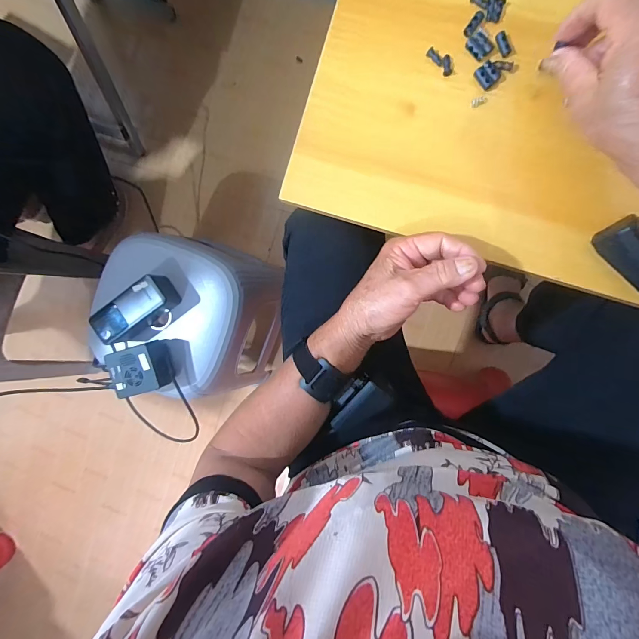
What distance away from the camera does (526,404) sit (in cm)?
40.8

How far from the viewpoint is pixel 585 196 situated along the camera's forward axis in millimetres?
283

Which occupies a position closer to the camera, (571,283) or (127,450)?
(571,283)

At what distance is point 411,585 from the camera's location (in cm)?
17.8

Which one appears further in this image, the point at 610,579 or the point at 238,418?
the point at 238,418

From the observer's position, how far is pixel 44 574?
864 mm

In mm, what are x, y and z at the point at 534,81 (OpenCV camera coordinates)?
(183, -202, 285)

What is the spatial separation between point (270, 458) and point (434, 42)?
408 mm

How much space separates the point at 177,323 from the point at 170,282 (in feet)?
0.23

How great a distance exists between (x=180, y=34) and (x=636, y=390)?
1152mm

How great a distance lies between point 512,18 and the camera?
0.28 meters

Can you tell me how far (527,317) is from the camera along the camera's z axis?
54.9 cm

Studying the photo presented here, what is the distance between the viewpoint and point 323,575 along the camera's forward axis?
18.0 cm

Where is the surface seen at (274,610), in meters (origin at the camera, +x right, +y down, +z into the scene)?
(-0.022, 0.143, 0.165)

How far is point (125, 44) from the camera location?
91.2 cm

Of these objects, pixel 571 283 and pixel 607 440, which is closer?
pixel 571 283

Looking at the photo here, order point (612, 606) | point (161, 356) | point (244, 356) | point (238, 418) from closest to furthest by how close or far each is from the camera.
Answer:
1. point (612, 606)
2. point (238, 418)
3. point (161, 356)
4. point (244, 356)

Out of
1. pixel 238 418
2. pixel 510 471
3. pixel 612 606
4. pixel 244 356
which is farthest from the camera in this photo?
pixel 244 356

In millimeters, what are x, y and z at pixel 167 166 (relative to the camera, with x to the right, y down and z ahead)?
(-385, -388, 851)

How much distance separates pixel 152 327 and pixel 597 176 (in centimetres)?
61.3

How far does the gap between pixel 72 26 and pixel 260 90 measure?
36.6 centimetres

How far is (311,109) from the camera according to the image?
0.31 meters

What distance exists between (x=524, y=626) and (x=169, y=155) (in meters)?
1.03
